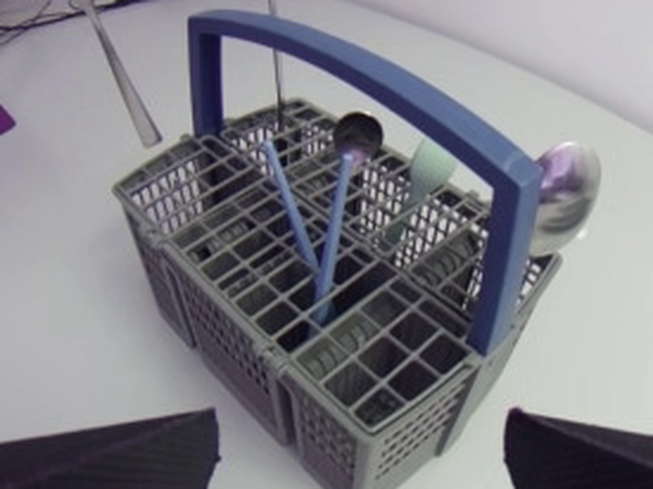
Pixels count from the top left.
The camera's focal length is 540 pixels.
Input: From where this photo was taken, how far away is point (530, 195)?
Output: 0.17 metres
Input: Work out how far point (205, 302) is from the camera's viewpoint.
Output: 0.28 metres
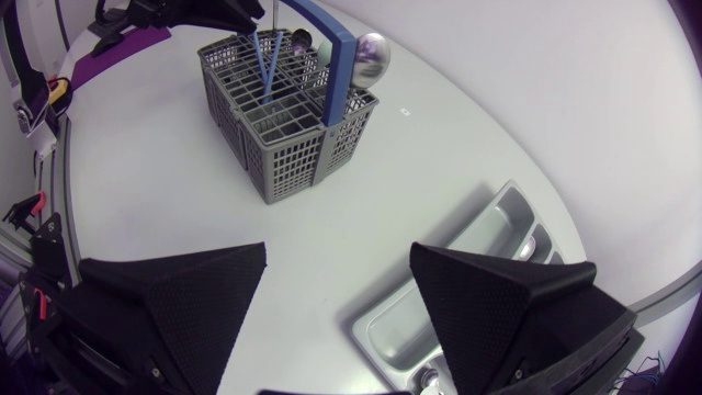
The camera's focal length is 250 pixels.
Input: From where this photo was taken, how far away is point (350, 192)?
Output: 0.34 metres
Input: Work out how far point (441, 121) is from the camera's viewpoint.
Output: 0.49 metres
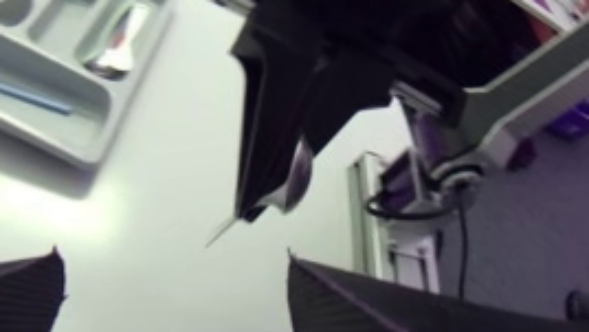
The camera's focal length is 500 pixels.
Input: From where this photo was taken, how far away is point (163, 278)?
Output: 0.39 metres
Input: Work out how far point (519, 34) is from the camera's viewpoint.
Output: 1.75 metres
